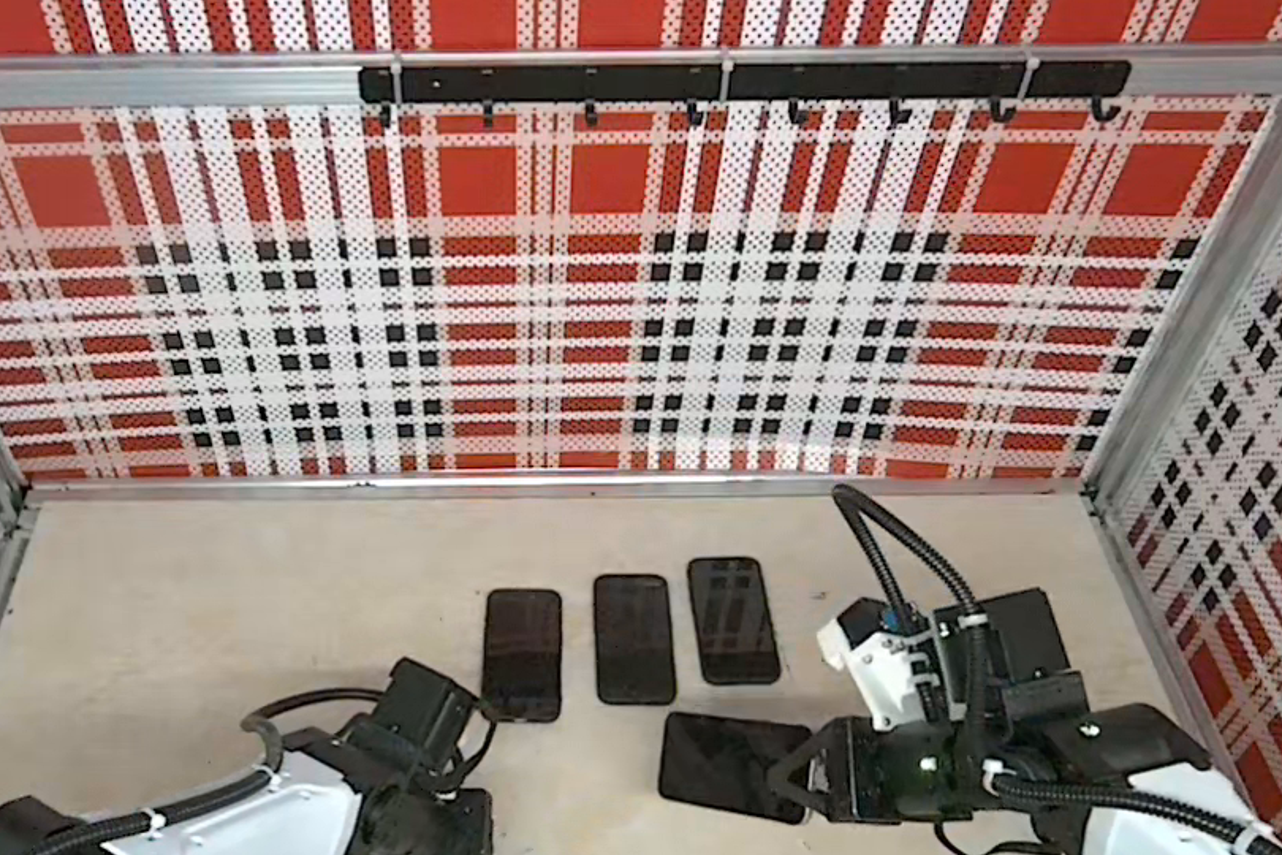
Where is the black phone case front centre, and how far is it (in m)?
(635, 651), 1.103 m
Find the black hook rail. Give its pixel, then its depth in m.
(382, 89), 0.895 m
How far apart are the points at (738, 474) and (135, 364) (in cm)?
64.6
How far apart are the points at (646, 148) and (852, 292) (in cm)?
26.2
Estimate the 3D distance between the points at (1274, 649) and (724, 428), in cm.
55.0
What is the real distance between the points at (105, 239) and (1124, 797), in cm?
92.2
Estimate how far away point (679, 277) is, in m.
1.097
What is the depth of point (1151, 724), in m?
0.601
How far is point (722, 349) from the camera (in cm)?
117.4
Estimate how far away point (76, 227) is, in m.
1.039
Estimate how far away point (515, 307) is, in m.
1.124
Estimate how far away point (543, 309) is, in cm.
113.1
